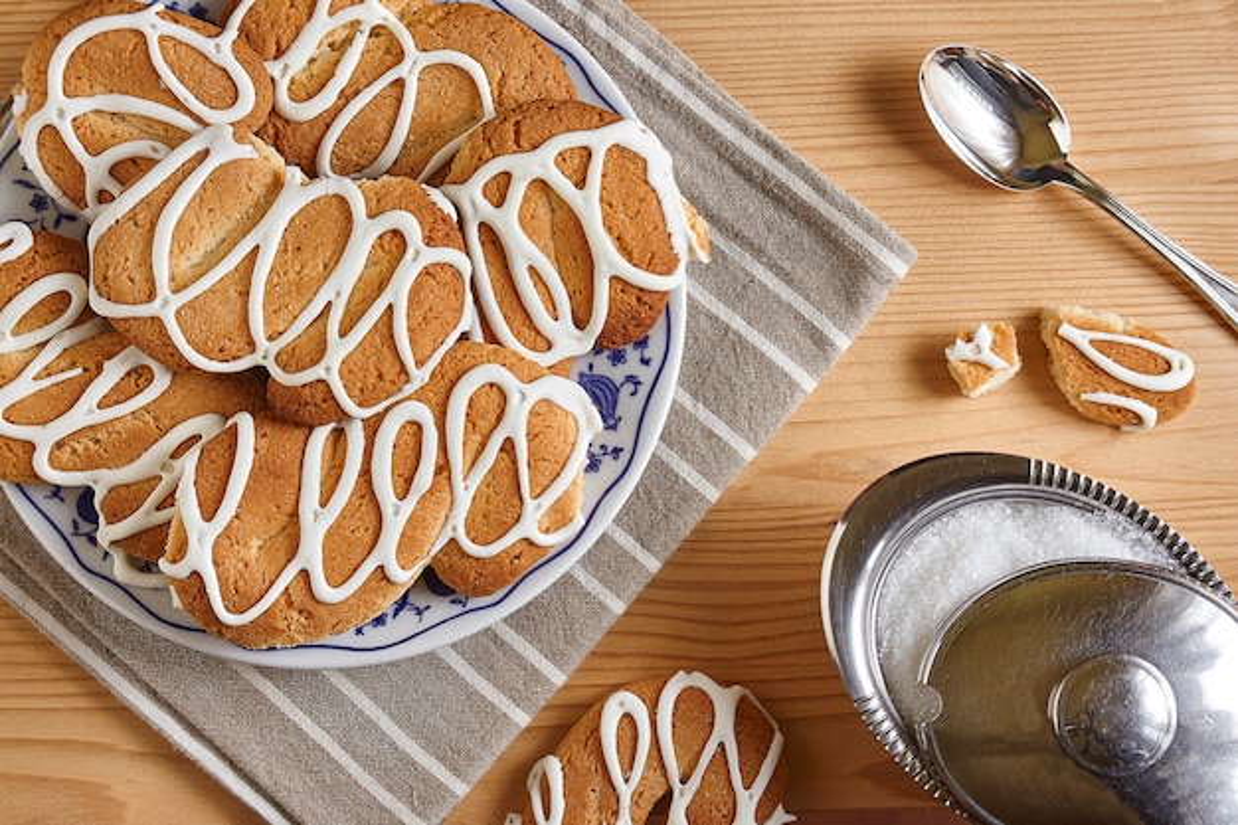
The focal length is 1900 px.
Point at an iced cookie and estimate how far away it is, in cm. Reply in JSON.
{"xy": [358, 501], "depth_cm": 50.4}
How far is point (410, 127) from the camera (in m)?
0.52
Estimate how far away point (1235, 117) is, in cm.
57.6
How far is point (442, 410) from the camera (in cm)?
50.7
